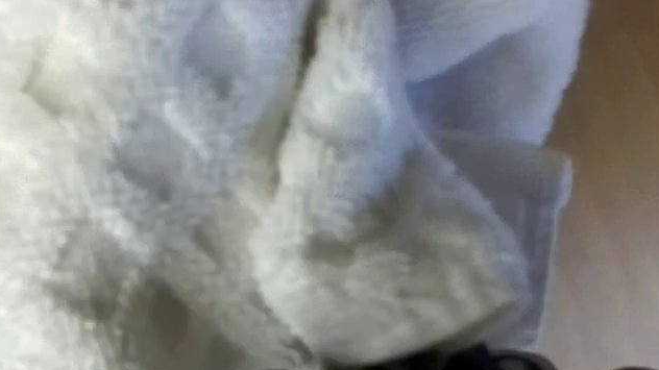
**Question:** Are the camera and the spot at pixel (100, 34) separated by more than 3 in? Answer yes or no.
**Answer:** Yes

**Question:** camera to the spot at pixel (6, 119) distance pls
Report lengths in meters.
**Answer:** That's 0.14 m.

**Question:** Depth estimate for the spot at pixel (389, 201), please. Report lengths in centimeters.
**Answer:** It's roughly 15 cm from the lens.

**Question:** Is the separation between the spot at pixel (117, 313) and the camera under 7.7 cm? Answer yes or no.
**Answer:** No

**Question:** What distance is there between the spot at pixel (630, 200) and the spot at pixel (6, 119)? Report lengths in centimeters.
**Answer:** About 17 cm, straight-line.

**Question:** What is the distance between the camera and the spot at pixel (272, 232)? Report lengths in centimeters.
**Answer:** Approximately 14 cm.

